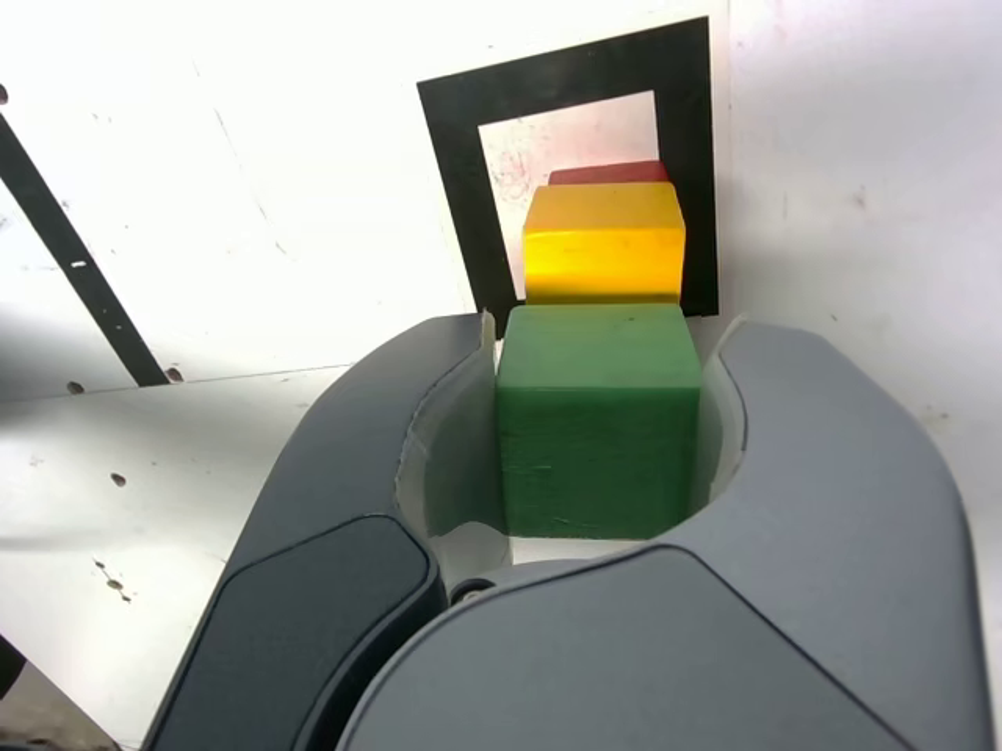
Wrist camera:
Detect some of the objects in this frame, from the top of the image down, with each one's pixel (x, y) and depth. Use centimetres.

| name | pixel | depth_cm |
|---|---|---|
| red block | [644, 171] | 21.3 |
| yellow block | [619, 241] | 15.3 |

